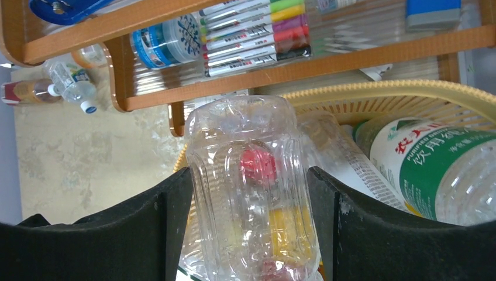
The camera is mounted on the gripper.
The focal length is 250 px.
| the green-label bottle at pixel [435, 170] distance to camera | 136 mm. |
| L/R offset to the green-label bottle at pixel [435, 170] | Right by 101 mm. |
